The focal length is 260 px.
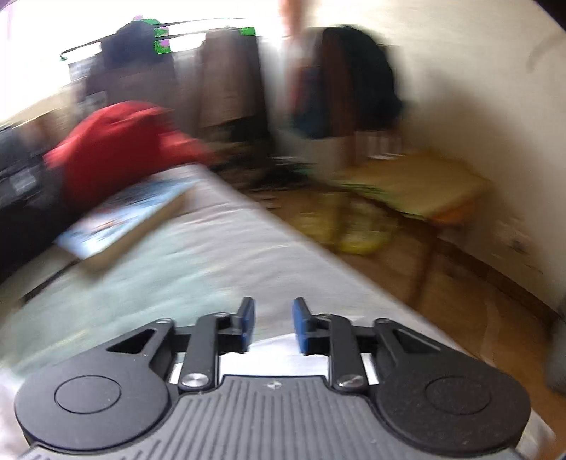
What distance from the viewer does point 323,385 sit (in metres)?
0.055

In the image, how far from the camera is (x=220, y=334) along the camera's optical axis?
3.39 inches

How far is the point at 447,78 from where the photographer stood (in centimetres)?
69.6

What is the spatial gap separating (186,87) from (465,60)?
1557mm

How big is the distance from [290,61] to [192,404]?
5.633 feet

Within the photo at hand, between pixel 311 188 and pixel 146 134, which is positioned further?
pixel 311 188

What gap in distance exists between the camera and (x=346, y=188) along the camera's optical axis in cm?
72.7

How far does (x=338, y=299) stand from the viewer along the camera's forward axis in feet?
0.903

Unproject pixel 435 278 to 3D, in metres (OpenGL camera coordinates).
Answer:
(0.659, -0.156, -0.924)

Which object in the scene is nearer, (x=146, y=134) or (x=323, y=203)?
(x=146, y=134)

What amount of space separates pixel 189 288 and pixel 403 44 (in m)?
1.171

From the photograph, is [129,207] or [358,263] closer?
[129,207]

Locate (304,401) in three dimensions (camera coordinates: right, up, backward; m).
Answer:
(0.006, -0.035, -0.049)

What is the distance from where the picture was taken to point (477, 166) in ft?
2.476

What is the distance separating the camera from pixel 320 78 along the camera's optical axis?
2.275 ft

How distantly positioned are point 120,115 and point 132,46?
100.3 cm

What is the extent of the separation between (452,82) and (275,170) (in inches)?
49.94

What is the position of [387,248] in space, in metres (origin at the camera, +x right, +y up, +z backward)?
(0.501, -0.036, -1.100)

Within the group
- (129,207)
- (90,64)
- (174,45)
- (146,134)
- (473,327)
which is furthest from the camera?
(174,45)

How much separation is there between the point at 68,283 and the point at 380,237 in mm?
1151

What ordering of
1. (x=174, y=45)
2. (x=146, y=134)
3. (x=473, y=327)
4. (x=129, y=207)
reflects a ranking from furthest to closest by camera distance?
(x=174, y=45)
(x=473, y=327)
(x=146, y=134)
(x=129, y=207)

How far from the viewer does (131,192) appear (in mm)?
512

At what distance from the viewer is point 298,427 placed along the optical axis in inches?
1.62
